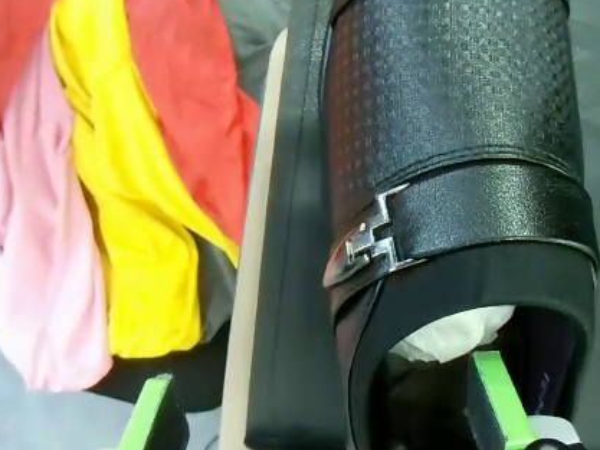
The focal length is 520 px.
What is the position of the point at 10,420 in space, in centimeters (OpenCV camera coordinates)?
(-82.6, 55.0, 125.4)

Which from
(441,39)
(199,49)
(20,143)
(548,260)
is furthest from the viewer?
(20,143)

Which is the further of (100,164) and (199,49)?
(100,164)

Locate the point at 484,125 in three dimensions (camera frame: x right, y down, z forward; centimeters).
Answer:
(4.8, -2.6, 13.0)

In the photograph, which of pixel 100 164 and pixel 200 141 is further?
pixel 100 164

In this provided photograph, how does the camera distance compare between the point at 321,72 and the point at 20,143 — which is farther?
the point at 20,143

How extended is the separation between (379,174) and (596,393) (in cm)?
18.4

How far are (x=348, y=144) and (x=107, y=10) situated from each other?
42.6 centimetres

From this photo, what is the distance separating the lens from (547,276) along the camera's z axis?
4.52 inches

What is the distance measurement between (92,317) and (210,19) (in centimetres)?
50.4

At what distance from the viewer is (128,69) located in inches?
19.65

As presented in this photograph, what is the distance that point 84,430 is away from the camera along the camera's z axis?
4.053 feet

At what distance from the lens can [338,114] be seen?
0.156 meters

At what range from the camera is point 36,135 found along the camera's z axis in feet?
1.902

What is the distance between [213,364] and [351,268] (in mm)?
679

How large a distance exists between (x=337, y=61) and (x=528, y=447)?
126mm

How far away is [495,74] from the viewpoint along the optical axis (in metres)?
0.135

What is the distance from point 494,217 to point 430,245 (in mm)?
17

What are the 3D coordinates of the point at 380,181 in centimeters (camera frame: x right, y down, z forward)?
(2.1, -1.1, 13.5)

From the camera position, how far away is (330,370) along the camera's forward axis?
0.759 ft

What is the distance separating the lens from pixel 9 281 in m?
0.754

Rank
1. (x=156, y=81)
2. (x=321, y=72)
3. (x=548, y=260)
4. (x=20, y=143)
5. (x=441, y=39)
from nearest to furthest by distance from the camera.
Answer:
(x=548, y=260)
(x=441, y=39)
(x=321, y=72)
(x=156, y=81)
(x=20, y=143)

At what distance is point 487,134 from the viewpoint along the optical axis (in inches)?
5.10
